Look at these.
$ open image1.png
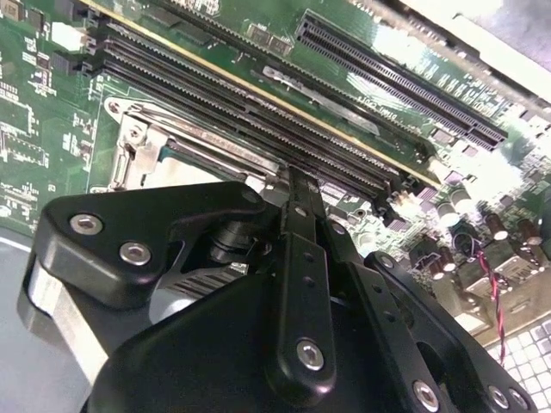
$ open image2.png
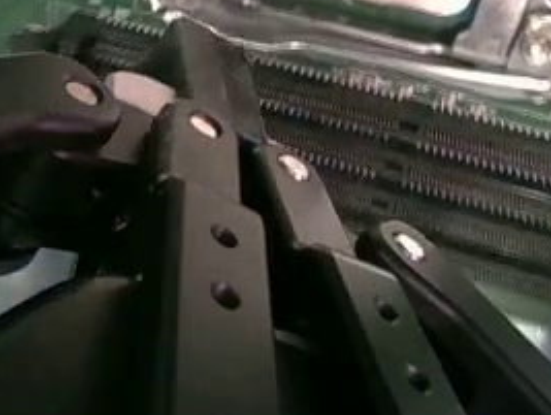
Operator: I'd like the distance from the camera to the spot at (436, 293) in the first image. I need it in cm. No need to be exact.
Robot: 19 centimetres
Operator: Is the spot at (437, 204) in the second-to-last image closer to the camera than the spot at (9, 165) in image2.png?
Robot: No
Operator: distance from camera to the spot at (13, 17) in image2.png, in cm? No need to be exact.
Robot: 17 centimetres
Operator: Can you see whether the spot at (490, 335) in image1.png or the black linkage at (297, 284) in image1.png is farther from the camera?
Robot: The spot at (490, 335) in image1.png
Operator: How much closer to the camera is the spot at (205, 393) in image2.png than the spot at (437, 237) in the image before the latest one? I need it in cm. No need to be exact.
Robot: 11 centimetres
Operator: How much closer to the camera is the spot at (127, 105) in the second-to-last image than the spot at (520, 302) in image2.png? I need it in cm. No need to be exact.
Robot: 5 centimetres
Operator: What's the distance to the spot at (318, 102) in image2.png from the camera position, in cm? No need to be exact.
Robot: 17 centimetres
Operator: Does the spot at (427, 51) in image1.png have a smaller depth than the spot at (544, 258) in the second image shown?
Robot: Yes
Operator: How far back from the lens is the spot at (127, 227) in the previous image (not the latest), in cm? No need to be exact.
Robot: 7 centimetres
